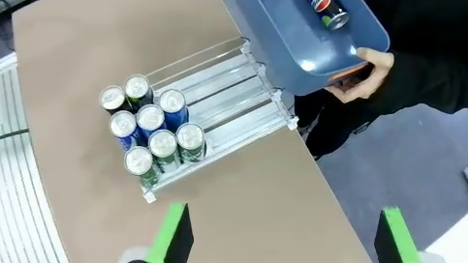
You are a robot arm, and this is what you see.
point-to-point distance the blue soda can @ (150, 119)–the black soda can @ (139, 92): 0.074 meters.
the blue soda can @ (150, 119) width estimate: 0.053 meters.
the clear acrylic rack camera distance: 0.814 meters.
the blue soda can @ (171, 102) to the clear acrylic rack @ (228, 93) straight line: 0.198 meters.
